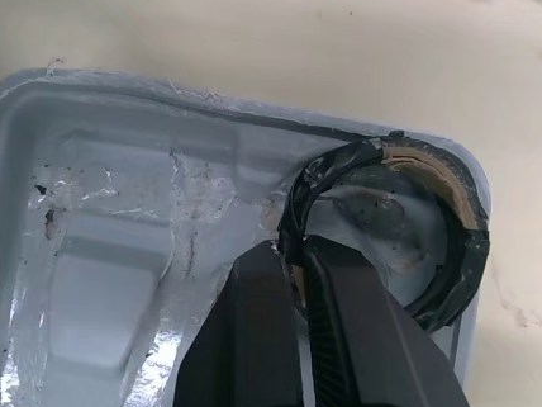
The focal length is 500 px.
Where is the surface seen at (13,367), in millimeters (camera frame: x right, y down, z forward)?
(-68, 43, 126)

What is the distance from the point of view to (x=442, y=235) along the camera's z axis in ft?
0.399

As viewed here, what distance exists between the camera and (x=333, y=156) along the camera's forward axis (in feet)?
0.331

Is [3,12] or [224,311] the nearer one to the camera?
[224,311]

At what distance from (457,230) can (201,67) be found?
0.081m

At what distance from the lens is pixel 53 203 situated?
0.129 metres

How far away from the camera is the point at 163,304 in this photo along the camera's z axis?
0.126 meters

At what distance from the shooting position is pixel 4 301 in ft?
0.408

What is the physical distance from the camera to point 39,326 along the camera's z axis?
126 millimetres

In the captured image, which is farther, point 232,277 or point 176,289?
point 176,289

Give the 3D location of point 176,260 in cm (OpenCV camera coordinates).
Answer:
(-2.5, 1.5, 12.8)

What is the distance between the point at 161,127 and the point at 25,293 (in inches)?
2.26

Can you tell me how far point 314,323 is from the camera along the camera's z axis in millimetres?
79

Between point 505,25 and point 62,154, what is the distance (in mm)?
125

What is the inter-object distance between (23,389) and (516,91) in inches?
6.03

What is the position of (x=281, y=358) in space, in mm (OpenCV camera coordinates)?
(1, 19, 62)

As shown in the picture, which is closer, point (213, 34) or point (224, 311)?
point (224, 311)

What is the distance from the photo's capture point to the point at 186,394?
63mm

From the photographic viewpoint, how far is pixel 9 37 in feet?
0.456

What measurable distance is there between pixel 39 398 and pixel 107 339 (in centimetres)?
2.5

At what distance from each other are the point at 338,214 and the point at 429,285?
3.2 centimetres
